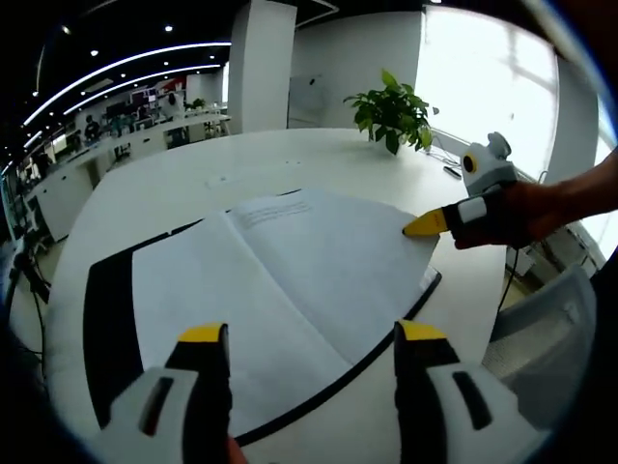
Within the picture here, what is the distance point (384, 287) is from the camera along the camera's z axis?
22.4cm

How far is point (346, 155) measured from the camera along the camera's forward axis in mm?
703

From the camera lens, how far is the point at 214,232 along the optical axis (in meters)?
0.28

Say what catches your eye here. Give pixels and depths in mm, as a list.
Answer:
- potted plant [391, 116]: 675 mm

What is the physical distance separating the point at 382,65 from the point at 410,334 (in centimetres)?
290.4

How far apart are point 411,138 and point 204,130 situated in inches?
184.63

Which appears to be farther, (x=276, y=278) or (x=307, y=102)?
(x=307, y=102)

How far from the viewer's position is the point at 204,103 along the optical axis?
3985mm

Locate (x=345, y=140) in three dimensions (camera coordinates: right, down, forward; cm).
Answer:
(16.9, -45.8, 93.8)

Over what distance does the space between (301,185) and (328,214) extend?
0.14 metres

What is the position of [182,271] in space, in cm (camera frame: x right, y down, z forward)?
(-16.7, 5.0, 22.2)

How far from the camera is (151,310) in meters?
0.17

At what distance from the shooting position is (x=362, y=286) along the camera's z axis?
0.738ft

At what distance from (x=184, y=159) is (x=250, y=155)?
0.839 feet

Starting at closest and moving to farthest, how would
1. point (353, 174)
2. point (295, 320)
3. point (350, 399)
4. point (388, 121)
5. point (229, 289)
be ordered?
point (350, 399) < point (295, 320) < point (229, 289) < point (353, 174) < point (388, 121)

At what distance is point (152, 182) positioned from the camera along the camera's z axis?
0.44 metres

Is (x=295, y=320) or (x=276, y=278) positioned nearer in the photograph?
(x=295, y=320)

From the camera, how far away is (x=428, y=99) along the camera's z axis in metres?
1.70
